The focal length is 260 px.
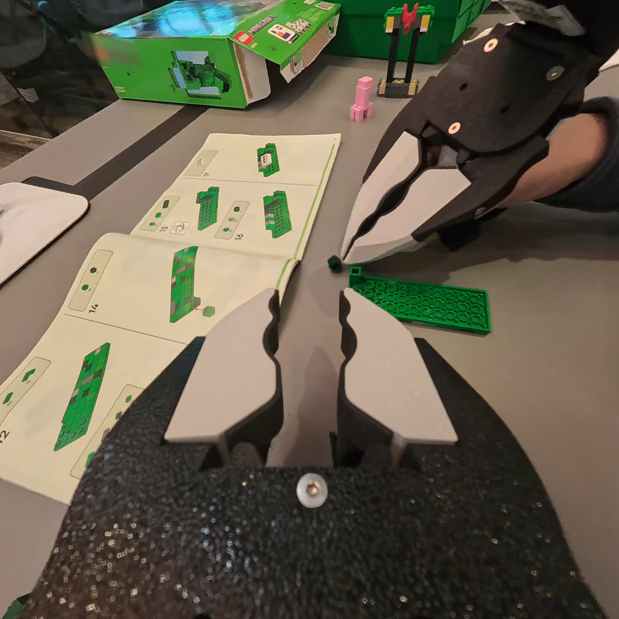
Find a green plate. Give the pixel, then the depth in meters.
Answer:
(422, 301), 0.186 meters

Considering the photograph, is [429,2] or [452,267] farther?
[429,2]

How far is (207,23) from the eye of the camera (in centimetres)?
36.4

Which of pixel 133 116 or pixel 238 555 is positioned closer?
pixel 238 555

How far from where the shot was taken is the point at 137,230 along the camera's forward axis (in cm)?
26.0

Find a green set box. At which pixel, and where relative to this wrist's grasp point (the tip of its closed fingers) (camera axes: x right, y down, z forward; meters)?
(201,60), offset (-0.148, -0.330, 0.209)

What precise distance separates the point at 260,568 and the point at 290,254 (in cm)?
20.5

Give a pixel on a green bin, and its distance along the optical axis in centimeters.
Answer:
(368,36), 42.7 centimeters

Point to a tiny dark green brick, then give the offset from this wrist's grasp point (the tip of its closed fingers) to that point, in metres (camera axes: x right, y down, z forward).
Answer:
(334, 261), offset (0.020, -0.030, 0.066)

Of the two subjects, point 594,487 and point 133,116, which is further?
point 133,116

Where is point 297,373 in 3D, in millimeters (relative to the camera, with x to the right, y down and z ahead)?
(-8, 43, 173)

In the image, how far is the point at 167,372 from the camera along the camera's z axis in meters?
0.079

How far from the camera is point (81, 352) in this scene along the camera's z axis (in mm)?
193

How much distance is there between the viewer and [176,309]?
0.196 metres

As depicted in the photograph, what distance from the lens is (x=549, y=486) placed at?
0.131m

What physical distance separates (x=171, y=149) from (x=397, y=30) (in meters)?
0.319

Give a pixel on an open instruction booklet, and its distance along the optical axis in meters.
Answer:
(207,268), 0.206 meters

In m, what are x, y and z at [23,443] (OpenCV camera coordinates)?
(-0.179, 0.084, 0.162)

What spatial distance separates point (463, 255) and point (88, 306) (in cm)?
30.5

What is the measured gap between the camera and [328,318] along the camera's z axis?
0.631 ft

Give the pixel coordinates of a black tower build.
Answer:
(400, 50)

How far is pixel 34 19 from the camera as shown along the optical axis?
1.766 meters

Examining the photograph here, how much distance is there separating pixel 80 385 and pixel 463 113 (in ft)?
0.975
